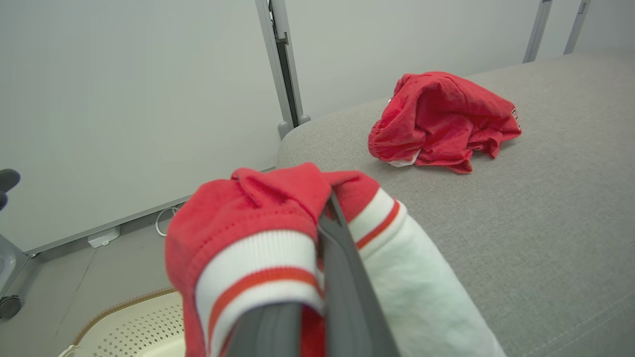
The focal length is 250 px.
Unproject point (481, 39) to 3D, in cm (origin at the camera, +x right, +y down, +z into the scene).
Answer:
(64.1, -53.0, 90.6)

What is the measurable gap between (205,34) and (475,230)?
72.8cm

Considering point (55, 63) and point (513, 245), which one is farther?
point (55, 63)

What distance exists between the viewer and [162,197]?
811 mm

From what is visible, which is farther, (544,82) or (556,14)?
(556,14)

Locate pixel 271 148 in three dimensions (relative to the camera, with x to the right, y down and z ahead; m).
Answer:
(-0.157, -0.100, 0.866)

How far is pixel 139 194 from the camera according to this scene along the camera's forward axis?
2.548 ft

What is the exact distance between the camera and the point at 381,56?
81.9 cm

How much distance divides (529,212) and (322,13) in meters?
0.704

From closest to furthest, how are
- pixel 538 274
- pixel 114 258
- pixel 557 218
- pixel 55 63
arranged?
pixel 538 274 → pixel 557 218 → pixel 55 63 → pixel 114 258

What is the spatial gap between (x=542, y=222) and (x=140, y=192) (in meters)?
0.966

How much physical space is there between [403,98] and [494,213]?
160 mm

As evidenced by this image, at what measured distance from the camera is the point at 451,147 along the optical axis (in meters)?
0.298

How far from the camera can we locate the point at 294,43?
0.711 meters

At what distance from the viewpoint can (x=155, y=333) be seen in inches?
19.85

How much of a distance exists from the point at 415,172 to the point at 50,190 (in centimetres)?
97.5

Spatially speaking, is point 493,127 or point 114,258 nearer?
point 493,127

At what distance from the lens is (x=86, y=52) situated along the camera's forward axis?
55.0 cm

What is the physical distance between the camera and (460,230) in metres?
0.246

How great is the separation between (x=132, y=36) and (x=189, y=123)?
248mm

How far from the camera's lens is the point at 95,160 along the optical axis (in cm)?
67.9

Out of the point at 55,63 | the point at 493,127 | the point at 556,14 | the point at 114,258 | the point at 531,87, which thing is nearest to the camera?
the point at 493,127

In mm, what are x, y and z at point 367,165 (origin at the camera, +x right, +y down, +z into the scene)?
(76, -15, 354)
